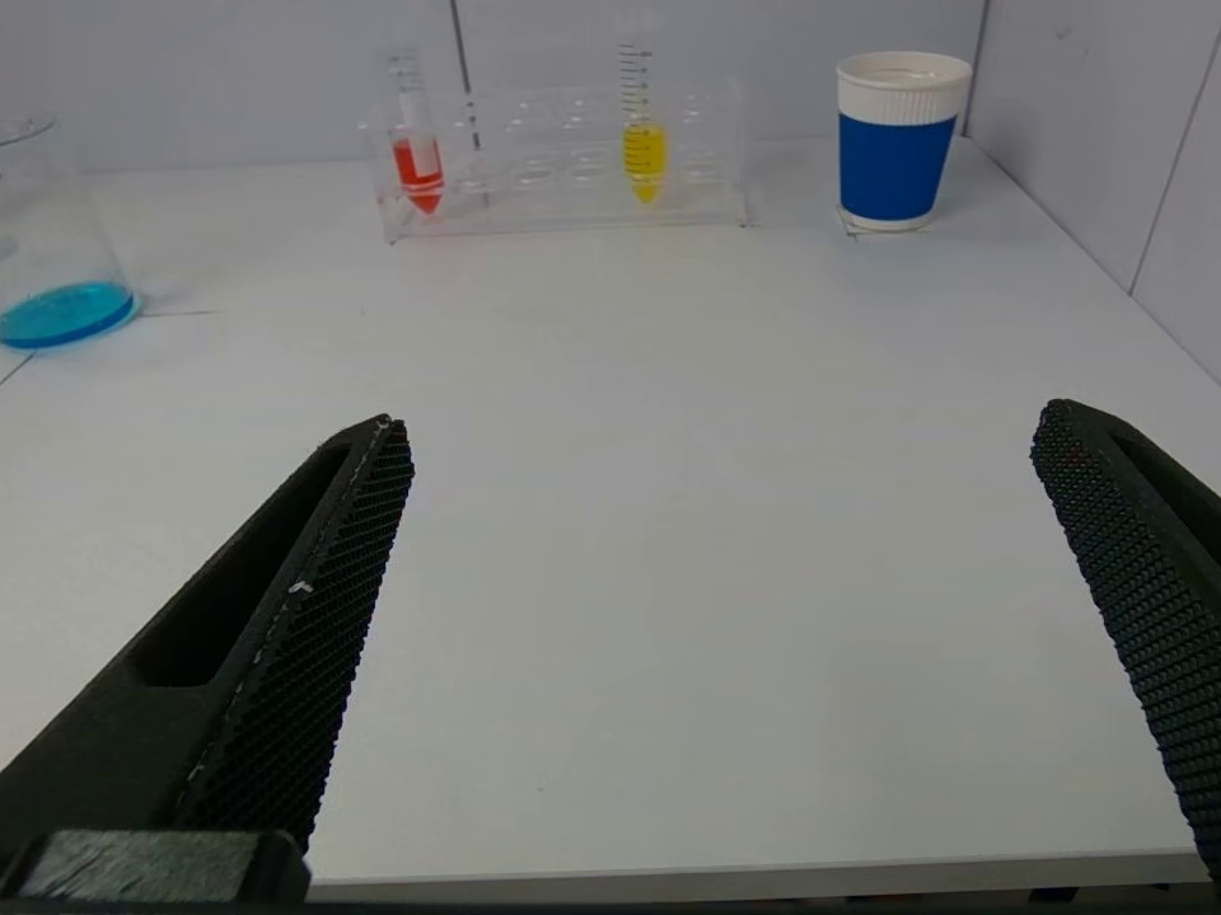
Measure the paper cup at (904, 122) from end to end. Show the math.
Physical size ≈ 10.7 cm
Edges: (904, 52), (904, 229)
Size in the image = 229 − 52 = 177 px
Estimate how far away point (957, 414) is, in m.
0.365
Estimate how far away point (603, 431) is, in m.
0.365
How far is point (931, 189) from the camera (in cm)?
50.7
